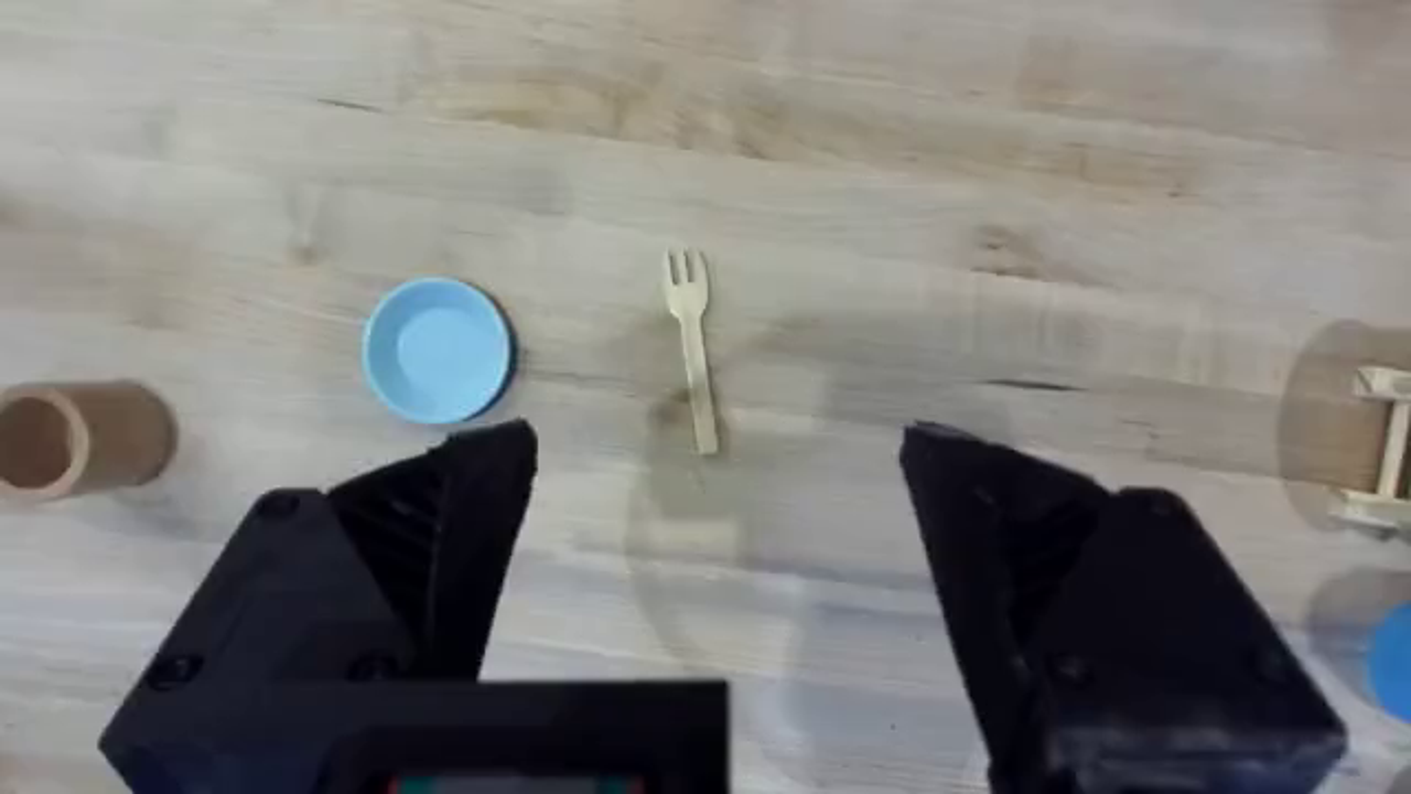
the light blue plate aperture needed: 8.2 cm
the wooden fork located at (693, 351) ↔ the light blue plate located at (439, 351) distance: 13.7 cm
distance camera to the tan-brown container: 38.6 cm
